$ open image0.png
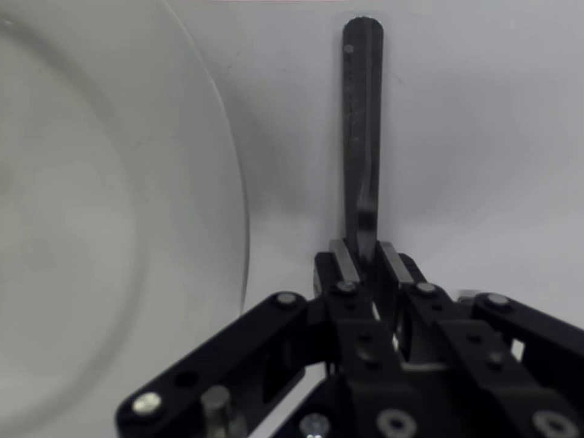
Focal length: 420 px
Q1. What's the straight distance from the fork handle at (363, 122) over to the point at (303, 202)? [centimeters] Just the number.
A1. 4

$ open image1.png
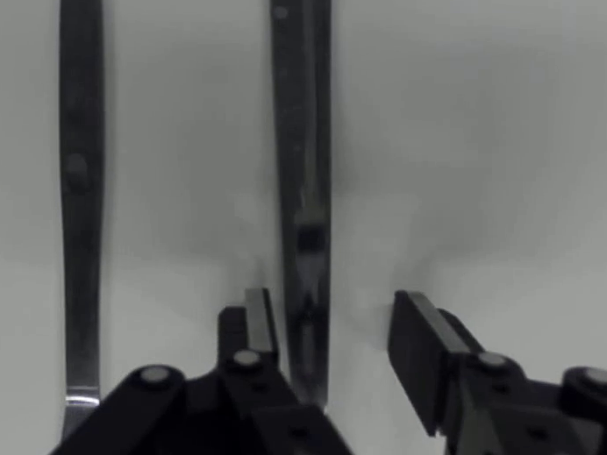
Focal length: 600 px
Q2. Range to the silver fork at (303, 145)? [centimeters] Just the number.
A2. 16

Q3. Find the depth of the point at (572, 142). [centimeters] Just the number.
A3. 17

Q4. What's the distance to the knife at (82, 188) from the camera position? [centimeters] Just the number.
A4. 15

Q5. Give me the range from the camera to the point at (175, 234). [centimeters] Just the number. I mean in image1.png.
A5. 16

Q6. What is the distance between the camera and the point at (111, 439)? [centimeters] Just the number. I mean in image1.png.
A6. 9

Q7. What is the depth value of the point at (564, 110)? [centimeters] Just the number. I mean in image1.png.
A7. 17

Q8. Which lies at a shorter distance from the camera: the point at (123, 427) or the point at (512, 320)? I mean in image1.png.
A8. point at (123, 427)

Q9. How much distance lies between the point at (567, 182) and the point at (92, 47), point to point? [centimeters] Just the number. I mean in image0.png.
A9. 19

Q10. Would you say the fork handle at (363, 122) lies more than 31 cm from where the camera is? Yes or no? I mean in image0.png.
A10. no

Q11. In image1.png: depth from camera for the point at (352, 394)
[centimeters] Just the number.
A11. 17

